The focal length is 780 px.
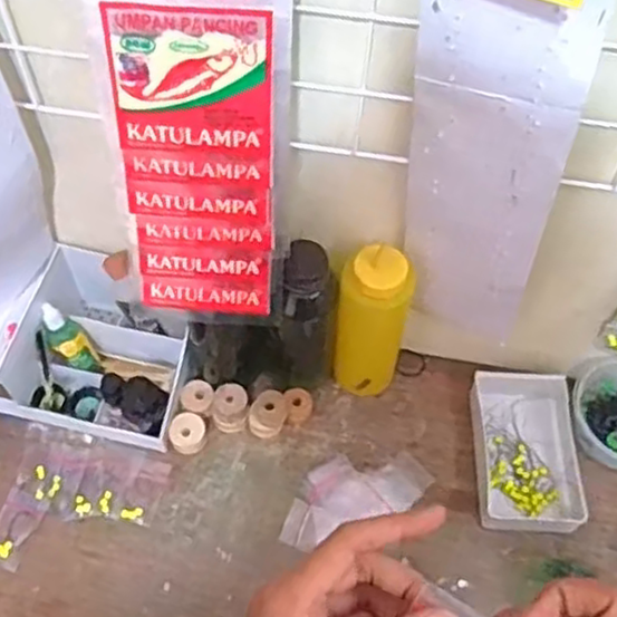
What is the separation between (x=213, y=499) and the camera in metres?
0.71

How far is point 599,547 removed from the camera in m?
0.69

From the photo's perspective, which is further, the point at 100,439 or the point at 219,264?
the point at 100,439

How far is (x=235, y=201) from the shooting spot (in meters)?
0.54

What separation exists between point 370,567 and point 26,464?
1.442ft

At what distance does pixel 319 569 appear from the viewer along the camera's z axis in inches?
14.08

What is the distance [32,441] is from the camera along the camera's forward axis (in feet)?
2.40

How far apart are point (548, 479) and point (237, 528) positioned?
0.933 feet

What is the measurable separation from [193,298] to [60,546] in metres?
0.26

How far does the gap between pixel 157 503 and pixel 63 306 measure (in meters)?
0.23

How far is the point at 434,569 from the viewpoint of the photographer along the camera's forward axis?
0.69 meters

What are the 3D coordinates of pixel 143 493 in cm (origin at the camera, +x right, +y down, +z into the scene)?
(-15.0, 16.8, 70.8)

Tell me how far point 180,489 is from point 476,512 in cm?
26.7

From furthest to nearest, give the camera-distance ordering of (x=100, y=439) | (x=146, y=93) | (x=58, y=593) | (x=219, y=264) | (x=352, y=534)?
(x=100, y=439) > (x=58, y=593) > (x=219, y=264) > (x=146, y=93) > (x=352, y=534)

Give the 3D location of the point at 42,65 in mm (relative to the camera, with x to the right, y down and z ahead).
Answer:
(-201, -184, 580)

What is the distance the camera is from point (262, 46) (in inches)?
17.68

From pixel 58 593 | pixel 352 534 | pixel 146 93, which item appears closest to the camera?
pixel 352 534

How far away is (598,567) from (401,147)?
0.40 metres

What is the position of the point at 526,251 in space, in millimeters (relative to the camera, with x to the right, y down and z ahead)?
(157, -41, 569)

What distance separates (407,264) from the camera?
2.041 feet

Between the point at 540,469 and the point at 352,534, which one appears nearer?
the point at 352,534

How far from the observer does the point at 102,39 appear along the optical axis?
45.5cm

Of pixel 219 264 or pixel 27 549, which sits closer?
pixel 219 264
